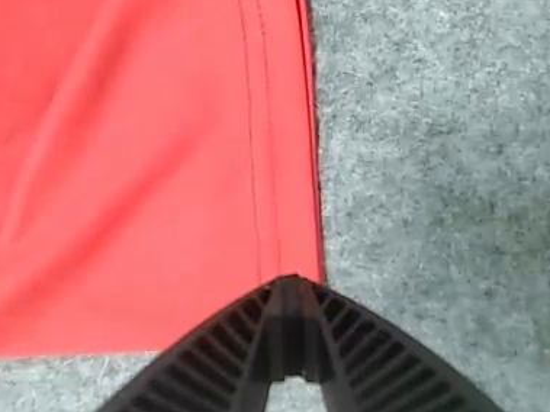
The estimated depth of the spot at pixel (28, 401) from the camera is 20.2 centimeters.
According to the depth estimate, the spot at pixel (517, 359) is 17.5 centimeters from the camera.
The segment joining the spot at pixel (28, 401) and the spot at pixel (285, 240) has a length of 9.0 centimeters.
